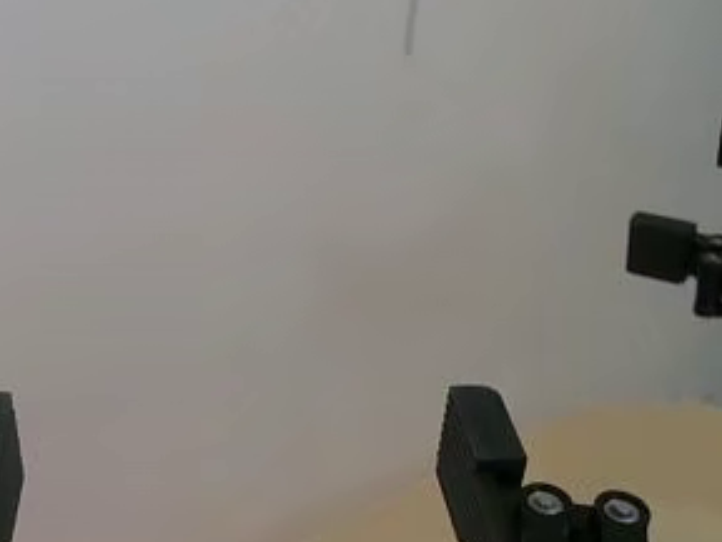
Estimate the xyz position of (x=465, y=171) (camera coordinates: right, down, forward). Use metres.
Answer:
(0.057, -0.056, 0.586)

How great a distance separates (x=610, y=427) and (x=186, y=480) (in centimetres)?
29.7

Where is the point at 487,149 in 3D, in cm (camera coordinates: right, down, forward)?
(7.1, -7.0, 59.5)

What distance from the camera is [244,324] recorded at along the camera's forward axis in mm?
509

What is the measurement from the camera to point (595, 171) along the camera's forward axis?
66.4 cm

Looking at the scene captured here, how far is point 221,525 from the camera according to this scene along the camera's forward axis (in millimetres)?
535

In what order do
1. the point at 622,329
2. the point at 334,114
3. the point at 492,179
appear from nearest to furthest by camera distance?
the point at 334,114 < the point at 492,179 < the point at 622,329

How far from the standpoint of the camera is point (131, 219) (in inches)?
17.69

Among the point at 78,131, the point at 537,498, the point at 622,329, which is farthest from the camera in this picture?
the point at 622,329

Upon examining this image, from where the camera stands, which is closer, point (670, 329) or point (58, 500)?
point (58, 500)

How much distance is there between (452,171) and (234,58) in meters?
0.164

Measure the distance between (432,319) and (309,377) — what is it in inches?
3.55

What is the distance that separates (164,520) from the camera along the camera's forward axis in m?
0.506

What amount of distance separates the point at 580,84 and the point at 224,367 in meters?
0.289

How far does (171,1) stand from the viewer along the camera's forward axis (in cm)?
43.7

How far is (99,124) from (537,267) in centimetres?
32.2

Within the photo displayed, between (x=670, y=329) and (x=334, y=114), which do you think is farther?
(x=670, y=329)

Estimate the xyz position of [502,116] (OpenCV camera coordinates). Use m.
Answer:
(0.079, -0.088, 0.597)

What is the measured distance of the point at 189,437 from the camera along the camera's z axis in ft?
1.659

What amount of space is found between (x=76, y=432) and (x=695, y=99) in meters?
0.484

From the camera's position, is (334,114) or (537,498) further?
(334,114)

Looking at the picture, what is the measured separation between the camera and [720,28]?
0.720m

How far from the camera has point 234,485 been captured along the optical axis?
53.5 centimetres
